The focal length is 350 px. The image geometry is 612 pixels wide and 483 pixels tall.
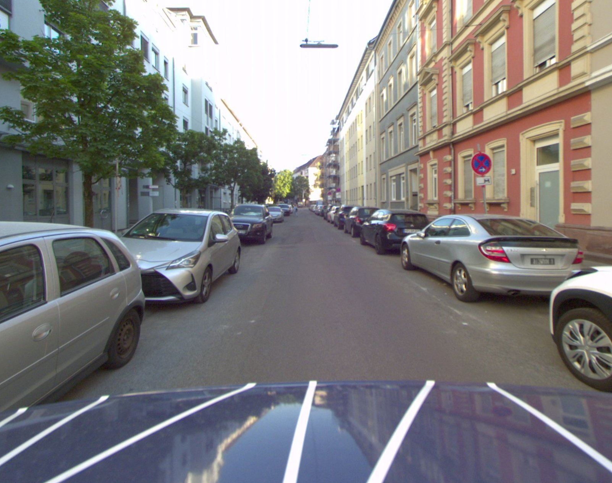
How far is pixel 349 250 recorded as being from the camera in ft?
41.9

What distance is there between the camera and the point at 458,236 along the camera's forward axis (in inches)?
243

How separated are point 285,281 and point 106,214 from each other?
1423 cm

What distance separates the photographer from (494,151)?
12.0 m

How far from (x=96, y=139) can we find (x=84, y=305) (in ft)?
20.7

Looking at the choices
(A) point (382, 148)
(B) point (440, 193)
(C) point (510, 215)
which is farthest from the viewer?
(A) point (382, 148)

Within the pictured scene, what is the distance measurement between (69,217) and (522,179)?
1749 centimetres

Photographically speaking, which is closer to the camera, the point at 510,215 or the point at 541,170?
the point at 541,170

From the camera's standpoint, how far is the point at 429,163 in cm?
1731

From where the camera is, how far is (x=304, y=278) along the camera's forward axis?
8.06 metres

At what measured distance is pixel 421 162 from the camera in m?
18.6

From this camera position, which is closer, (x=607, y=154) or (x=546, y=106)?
(x=607, y=154)

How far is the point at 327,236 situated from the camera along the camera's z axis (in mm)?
17825

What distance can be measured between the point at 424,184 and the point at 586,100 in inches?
415

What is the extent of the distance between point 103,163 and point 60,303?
6.23m

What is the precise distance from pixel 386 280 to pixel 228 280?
144 inches

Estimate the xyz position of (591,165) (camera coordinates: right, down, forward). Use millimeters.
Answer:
(6667, -1769, 7773)

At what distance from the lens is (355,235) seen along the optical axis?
1641 centimetres

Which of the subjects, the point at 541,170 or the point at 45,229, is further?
the point at 45,229

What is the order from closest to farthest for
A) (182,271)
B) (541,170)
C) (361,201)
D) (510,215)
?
1. (182,271)
2. (541,170)
3. (510,215)
4. (361,201)

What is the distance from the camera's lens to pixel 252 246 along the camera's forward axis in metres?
14.8

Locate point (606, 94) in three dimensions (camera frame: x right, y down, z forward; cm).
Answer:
(668, -326, 724)

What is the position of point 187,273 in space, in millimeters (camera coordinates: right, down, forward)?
(-1818, 473, 5482)
